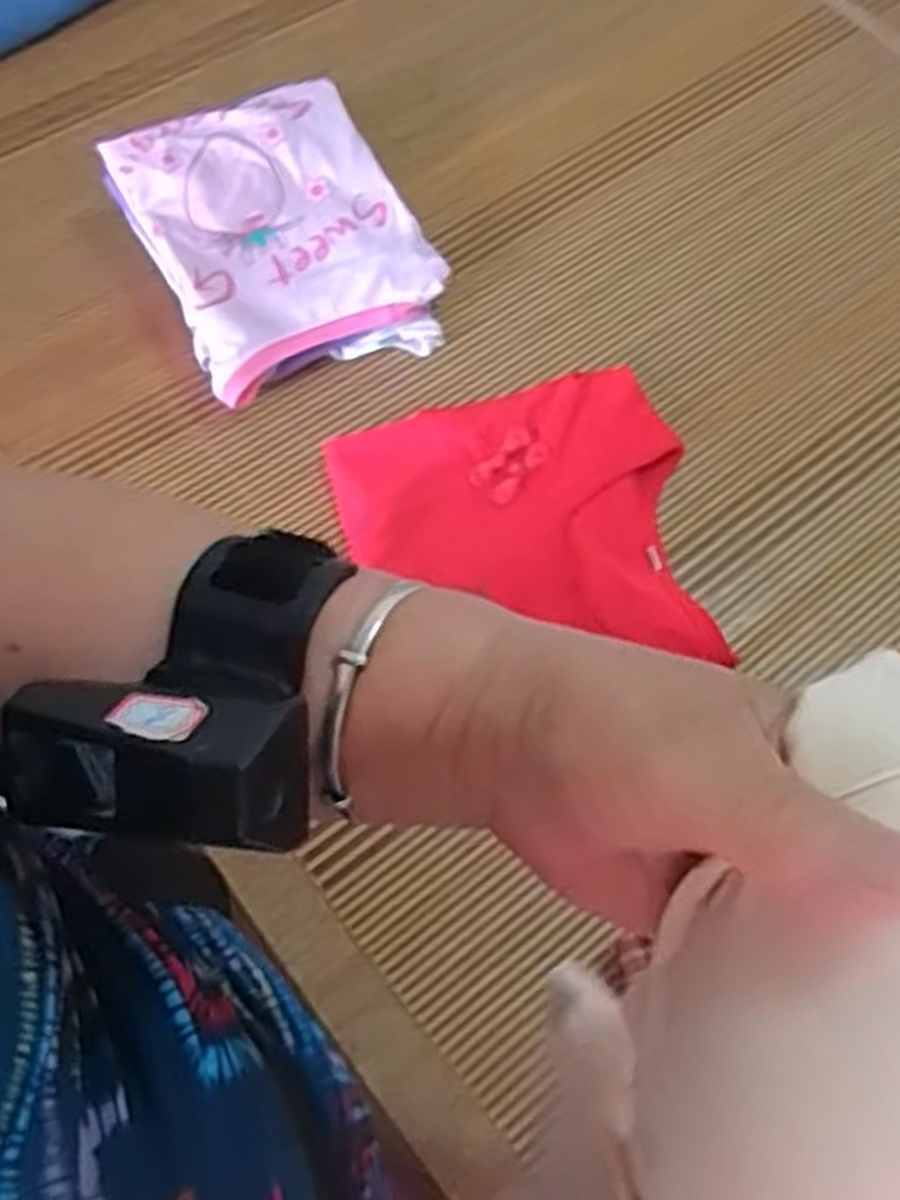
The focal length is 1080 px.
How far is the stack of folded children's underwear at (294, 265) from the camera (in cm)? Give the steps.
Edges: (98, 146), (438, 346)
True size ≈ 29.9 cm
Size in pixels = √((438 - 98)² + (346 - 146)²) = 394 px
Depth = focal length × true size / size in pixels = 1080 × 29.9 / 394 = 82.0 cm
